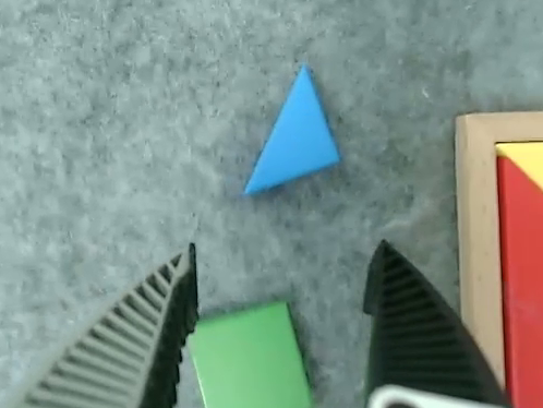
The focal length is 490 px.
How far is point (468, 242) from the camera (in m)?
0.162
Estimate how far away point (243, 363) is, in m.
0.163
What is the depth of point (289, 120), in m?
0.162
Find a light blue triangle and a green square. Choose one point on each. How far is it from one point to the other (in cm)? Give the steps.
Light blue triangle: at (296, 135), depth ≈ 16.2 cm
Green square: at (248, 366), depth ≈ 16.3 cm
Difference in the image plane ≈ 7.7 cm
Depth difference = 16.3 - 16.2 = 0.1 cm
Distance = sqrt(difference in the image plane^2 + depth difference^2) = sqrt(7.7^2 + 0.1^2) = 7.7 cm
